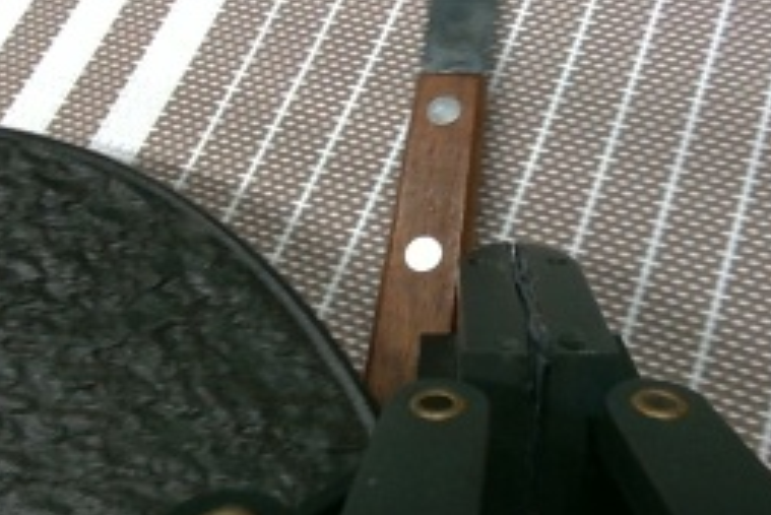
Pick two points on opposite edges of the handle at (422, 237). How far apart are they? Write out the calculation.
True size: about 1.1 cm
Endpoints: (392, 232), (470, 246)
Size in pixels = sqrt((470 - 392)^2 + (246 - 232)^2) = 79 px
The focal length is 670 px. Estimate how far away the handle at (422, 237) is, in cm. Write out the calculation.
Distance = focal length * true size / size in pixels = 670 * 1.1 / 79 = 9.3 cm
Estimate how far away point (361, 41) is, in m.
0.138
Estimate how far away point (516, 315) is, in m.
0.083
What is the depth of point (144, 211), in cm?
10.3
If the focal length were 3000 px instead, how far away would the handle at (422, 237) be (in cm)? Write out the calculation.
Distance = focal length * true size / size in pixels = 3000 * 1.1 / 79 = 41.8 cm
